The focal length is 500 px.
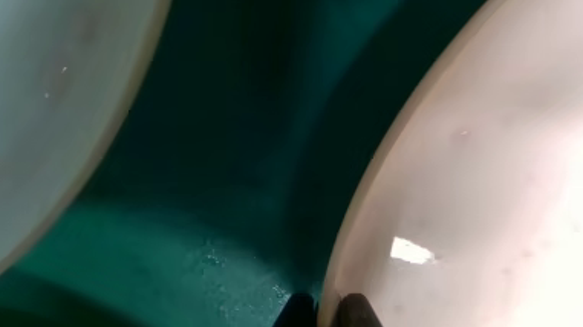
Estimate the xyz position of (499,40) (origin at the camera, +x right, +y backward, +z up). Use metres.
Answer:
(0.035, -0.079, 0.020)

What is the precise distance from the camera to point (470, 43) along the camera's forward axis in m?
0.080

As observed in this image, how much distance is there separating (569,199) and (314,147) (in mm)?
49

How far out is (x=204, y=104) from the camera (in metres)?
0.088

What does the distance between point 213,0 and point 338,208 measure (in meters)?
0.044

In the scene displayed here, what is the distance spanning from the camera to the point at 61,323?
109mm

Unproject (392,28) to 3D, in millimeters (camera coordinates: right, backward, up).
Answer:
(17, -81, 23)

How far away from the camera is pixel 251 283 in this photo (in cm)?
10.4

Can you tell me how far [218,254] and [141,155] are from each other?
0.99 inches

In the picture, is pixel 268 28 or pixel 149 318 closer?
pixel 268 28

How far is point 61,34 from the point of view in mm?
81

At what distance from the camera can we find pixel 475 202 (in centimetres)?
9.1

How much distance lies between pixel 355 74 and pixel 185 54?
0.095ft

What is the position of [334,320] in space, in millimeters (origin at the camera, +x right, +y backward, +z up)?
(8, -96, -30)

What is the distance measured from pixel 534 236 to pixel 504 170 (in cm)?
1.6

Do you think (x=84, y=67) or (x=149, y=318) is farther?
(x=149, y=318)

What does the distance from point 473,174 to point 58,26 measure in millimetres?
75

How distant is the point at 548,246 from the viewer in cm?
9.5

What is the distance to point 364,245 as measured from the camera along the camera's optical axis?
3.78 inches

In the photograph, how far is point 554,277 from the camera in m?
0.098
